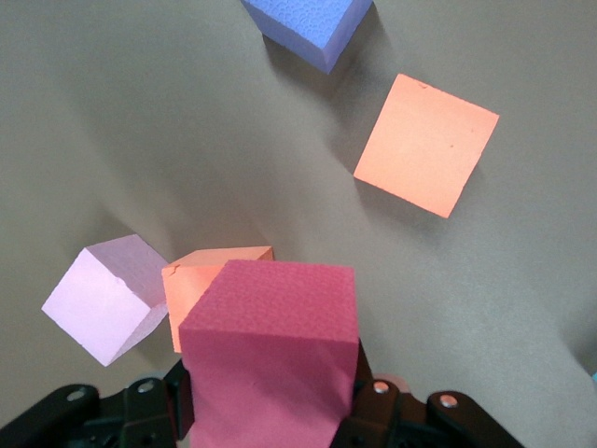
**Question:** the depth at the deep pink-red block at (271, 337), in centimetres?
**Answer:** 11.5 centimeters, roughly.

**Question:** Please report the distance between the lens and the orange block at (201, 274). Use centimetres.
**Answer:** 23.1 centimeters or so.

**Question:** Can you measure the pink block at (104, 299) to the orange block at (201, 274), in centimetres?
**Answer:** Around 7.3 centimeters, point to point.

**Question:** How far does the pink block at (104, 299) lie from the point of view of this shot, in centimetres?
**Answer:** About 24.2 centimeters from the camera.

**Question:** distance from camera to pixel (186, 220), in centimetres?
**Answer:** Approximately 28.9 centimeters.

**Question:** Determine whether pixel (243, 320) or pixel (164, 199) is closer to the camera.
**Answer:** That would be pixel (243, 320).

